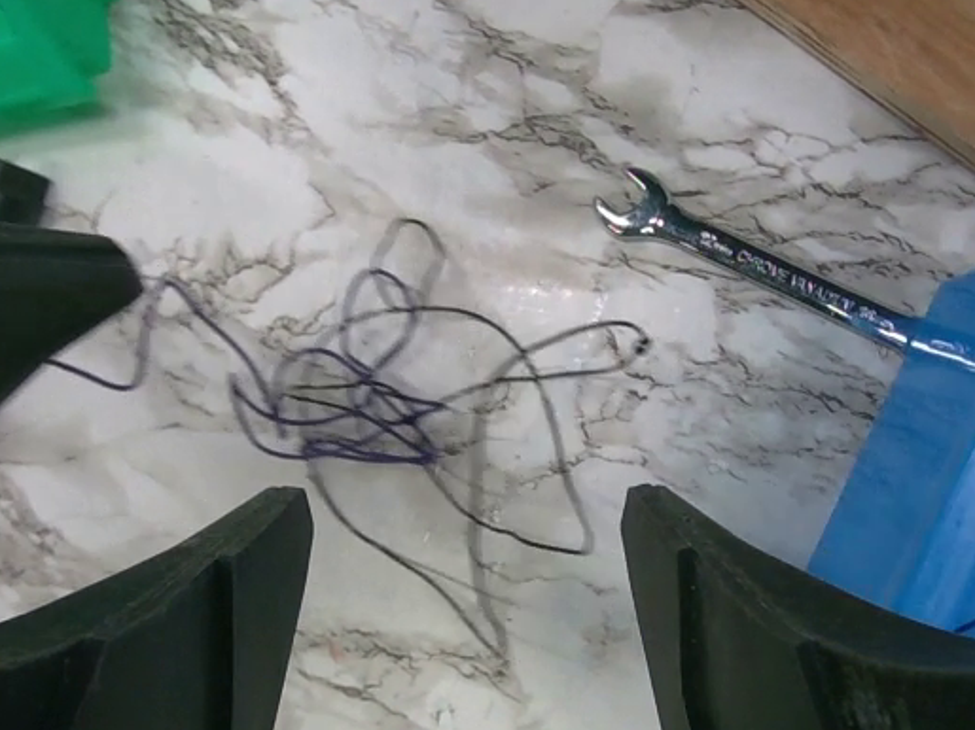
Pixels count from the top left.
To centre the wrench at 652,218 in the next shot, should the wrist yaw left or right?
right
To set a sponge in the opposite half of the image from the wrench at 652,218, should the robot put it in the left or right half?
left
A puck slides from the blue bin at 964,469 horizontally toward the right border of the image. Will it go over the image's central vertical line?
no
